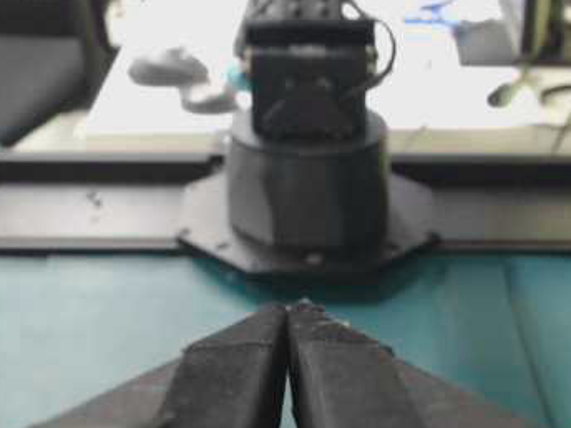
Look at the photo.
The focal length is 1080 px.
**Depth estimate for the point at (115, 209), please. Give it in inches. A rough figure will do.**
36 in.

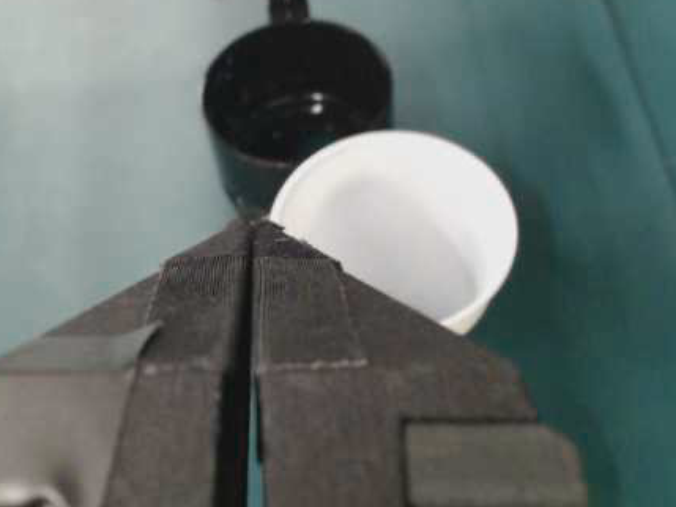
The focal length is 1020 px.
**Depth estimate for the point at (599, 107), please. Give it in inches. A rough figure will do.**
17 in.

